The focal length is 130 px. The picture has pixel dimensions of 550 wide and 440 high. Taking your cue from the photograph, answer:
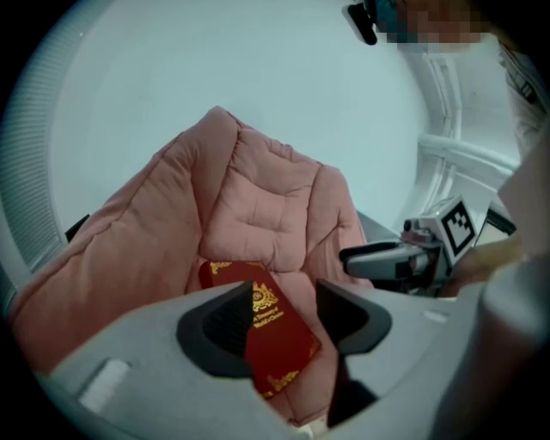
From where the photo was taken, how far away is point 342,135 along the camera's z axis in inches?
30.38

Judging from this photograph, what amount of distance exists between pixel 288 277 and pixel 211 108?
65.1cm

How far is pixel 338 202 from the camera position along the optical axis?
0.487 m

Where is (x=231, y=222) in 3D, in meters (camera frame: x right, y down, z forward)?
(-0.149, 0.010, 0.384)

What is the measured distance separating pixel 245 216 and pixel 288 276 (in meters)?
0.248

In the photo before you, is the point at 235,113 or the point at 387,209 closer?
the point at 235,113

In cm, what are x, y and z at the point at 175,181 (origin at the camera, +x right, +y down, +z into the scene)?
(-21.4, -7.6, 21.7)

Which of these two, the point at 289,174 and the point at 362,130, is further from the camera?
the point at 362,130

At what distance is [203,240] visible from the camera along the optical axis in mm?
324

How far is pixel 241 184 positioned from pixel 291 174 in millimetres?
205

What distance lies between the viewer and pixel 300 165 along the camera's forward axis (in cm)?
51.5

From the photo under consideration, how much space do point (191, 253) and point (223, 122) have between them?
42.4 cm

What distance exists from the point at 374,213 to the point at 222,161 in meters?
1.573

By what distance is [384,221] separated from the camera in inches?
57.84

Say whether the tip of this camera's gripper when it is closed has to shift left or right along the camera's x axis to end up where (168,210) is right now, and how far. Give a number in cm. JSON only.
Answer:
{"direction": "left", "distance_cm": 20.1}

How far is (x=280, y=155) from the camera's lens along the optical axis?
48.0 cm

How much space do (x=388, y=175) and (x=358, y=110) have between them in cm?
79.5

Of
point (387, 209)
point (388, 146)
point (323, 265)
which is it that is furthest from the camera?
point (387, 209)

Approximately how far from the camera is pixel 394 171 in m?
1.126

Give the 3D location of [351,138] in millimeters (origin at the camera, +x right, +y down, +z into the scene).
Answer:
(532, -601, 802)

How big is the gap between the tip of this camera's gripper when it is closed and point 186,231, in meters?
0.223

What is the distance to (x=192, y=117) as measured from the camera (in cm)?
47.5

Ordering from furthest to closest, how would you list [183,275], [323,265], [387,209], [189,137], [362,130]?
[387,209], [362,130], [323,265], [189,137], [183,275]

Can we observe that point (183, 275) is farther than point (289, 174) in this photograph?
No

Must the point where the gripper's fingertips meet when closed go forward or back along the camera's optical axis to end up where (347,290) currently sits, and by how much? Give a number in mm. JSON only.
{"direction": "back", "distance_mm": 48}

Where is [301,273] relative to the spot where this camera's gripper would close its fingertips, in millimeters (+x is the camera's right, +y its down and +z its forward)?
(67, 139, 318)

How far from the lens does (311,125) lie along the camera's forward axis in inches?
27.09
